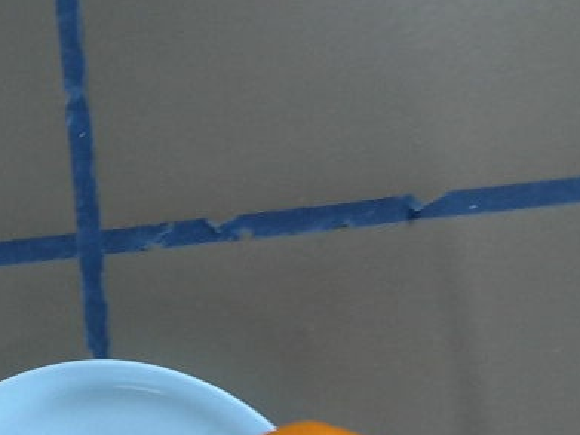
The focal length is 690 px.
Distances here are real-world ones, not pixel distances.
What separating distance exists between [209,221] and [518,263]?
11.8cm

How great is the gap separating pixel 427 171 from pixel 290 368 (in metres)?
0.092

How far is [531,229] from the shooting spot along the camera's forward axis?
10.29 inches

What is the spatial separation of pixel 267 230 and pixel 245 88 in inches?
2.27

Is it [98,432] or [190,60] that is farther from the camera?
[190,60]

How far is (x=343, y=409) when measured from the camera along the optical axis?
257mm

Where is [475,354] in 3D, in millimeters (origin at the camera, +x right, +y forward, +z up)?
(69, 257, -51)

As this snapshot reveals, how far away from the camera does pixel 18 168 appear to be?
274 millimetres

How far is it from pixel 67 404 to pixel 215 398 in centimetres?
5.7

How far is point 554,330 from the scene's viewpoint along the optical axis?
25.7 centimetres

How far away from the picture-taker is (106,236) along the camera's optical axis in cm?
26.9

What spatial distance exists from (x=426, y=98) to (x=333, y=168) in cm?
4.5

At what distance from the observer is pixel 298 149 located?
0.884ft

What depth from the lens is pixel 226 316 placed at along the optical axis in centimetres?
26.3

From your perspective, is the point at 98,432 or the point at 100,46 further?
the point at 100,46

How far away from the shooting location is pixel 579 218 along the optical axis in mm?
261

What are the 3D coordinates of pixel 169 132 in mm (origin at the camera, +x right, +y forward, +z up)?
(-48, 273, 34)

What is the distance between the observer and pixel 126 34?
279 mm

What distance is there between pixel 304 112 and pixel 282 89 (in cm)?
1.3

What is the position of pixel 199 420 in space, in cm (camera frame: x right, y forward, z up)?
(-3.3, 25.0, -7.5)
